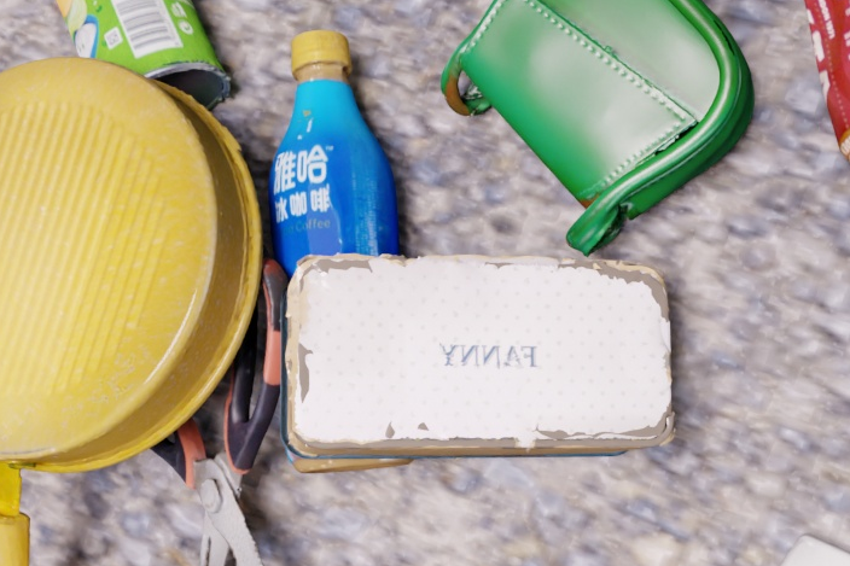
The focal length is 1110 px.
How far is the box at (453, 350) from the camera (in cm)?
48.9
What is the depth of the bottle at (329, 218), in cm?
54.9
